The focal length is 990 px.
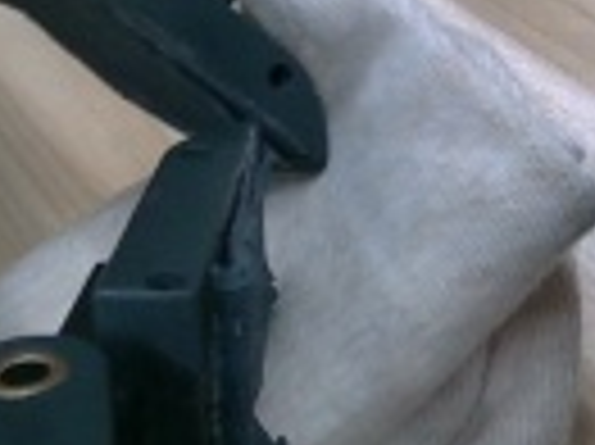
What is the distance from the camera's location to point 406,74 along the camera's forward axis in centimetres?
8.9

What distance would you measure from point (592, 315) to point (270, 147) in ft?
0.169

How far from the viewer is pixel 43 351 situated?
6.6 centimetres

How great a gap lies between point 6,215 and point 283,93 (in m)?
0.072

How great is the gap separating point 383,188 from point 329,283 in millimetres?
11

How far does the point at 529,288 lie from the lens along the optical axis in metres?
0.088

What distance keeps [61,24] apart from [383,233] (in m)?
0.048

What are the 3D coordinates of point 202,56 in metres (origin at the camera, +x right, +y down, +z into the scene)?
(-0.010, -0.018, 0.107)

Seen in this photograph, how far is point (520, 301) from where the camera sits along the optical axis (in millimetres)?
89

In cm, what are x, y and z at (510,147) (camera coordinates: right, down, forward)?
(1.9, -0.7, 8.5)

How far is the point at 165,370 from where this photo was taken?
6.7 cm

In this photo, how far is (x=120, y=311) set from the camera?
6.6cm

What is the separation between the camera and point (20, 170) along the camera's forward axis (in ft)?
0.538

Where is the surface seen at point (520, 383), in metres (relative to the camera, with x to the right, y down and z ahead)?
(0.021, 0.015, 0.094)

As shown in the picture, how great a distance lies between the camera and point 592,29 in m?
0.146

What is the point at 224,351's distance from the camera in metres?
0.071
